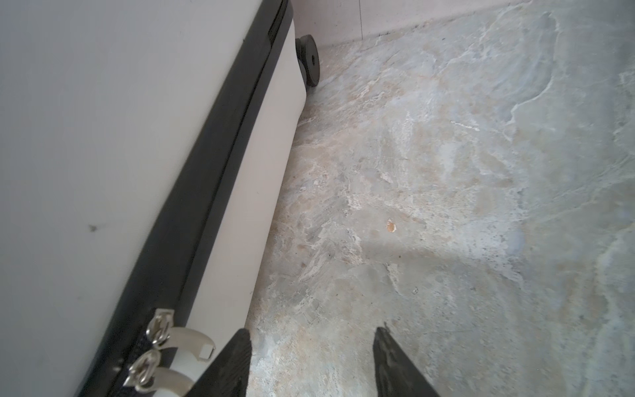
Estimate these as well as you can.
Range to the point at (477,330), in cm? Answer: About 15.2 cm.
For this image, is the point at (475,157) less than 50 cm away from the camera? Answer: Yes.
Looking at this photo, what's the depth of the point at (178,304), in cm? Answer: About 10.1 cm.
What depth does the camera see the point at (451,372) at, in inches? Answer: About 5.8 in.
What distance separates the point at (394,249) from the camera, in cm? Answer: About 19.4 cm.
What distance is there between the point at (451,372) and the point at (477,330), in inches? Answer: About 1.3 in.
